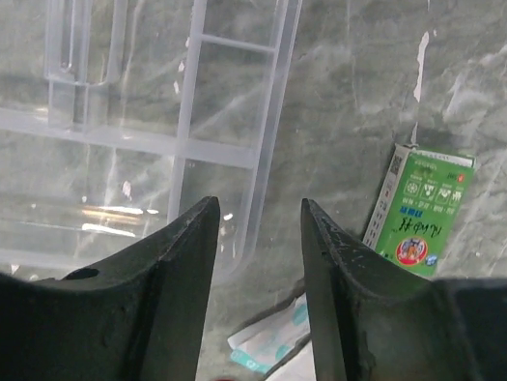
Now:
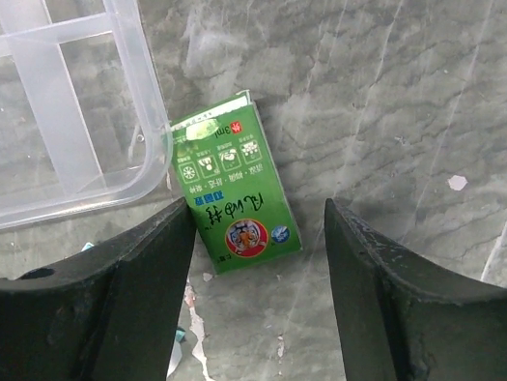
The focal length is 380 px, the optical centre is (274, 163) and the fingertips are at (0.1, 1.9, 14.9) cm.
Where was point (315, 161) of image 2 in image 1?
out of view
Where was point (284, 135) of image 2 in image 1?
[500, 172]
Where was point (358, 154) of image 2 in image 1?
out of view
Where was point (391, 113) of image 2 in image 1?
out of view
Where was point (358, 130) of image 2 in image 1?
out of view
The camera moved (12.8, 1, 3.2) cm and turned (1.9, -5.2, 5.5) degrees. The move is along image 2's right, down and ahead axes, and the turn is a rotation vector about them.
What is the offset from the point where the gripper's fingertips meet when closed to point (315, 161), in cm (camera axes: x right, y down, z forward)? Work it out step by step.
Same point in image 1: out of view, so can't triangulate
Depth by eye ≈ 15.0 cm
Right of the camera = (x − centre x) × depth / focal length = (315 − 274) × 15.0 / 380 = 1.6 cm
Down from the camera = (y − centre y) × depth / focal length = (161 − 163) × 15.0 / 380 = -0.1 cm
From the fingertips = (right, down, depth) − fingertips = (1.6, -0.1, 15.0) − (0.1, 1.9, 14.9) = (1.5, -2.0, 0.1) cm
Is that point where the fingertips would close? no
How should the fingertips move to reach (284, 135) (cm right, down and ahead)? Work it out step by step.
Same point in image 1: (500, 172)
Lens distortion: small
Without the rotation = (500, 172) rotated by (-1.9, 5.2, -5.5) degrees = (550, 161)
Parallax in x = 550 − 284 = 266 px
Pixels from centre = 550 − 274 = 276 px
Depth = (focal length × move right − pixels from centre × move ahead) / parallax = (380 × 12.8 − 276 × 3.2) / 266 = (4864 − 883.2) / 266 = 3980.8 / 266 = 15.0 cm
Right of the camera = (x − centre x) × depth / focal length = (284 − 274) × 15.0 / 380 = 0.4 cm
Down from the camera = (y − centre y) × depth / focal length = (135 − 163) × 15.0 / 380 = -1.1 cm
From the fingertips = (right, down, depth) − fingertips = (0.4, -1.1, 15.0) − (0.1, 1.9, 14.9) = (0.3, -3.0, 0.1) cm
Is that point where the fingertips would close? no
